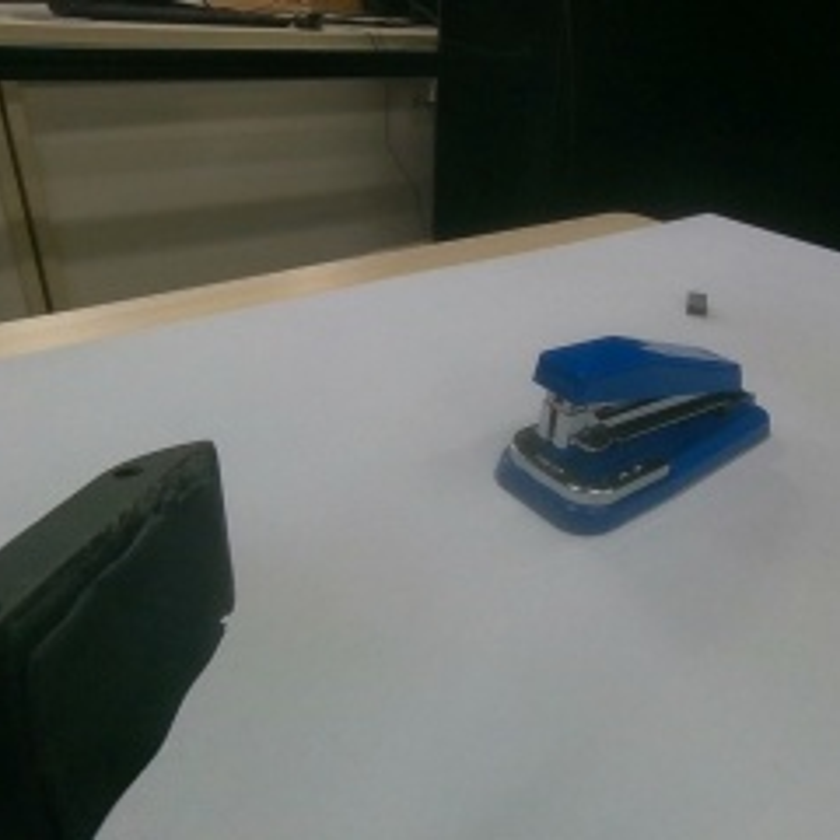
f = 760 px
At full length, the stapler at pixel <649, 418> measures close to 10.7 centimeters.
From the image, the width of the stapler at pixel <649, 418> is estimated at 7.0 centimeters.
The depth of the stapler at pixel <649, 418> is 31.0 centimeters.
